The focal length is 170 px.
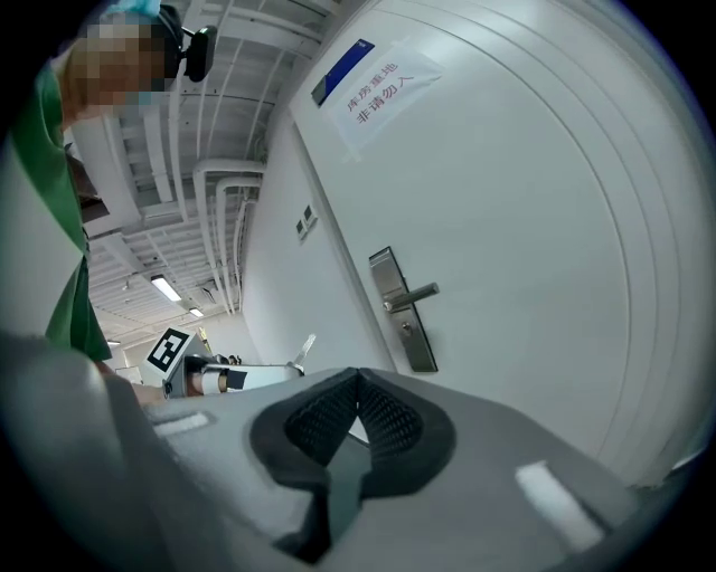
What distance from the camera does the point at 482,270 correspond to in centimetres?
26.5

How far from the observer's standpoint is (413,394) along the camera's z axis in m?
0.070

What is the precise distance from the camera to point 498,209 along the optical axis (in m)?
0.221

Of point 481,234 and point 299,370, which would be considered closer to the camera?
point 299,370

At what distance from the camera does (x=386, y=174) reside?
0.341 meters

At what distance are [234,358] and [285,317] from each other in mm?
4357

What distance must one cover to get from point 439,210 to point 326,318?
0.696m

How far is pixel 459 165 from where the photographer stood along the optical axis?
0.791 ft

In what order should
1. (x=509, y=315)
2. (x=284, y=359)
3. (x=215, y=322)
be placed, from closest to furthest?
(x=509, y=315), (x=284, y=359), (x=215, y=322)

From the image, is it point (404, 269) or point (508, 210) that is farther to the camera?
point (404, 269)

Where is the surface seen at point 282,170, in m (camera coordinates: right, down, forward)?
(-0.436, -0.647, 0.800)

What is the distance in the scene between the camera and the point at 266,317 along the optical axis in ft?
6.099

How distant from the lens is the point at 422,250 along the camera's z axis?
335mm

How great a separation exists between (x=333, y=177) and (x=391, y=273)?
333mm

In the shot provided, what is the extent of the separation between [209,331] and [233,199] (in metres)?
4.643

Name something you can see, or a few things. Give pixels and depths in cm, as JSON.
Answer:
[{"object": "lock", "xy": [402, 307], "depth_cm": 39.3}]

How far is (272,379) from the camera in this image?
149 mm

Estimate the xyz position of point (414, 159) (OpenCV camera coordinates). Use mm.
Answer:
(113, -257, 290)
